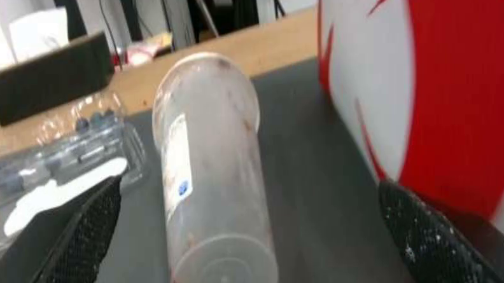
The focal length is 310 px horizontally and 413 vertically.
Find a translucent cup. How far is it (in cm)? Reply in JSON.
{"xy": [224, 269], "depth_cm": 16.1}
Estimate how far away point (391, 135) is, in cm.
16.1
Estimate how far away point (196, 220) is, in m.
0.160
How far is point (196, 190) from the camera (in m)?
0.172
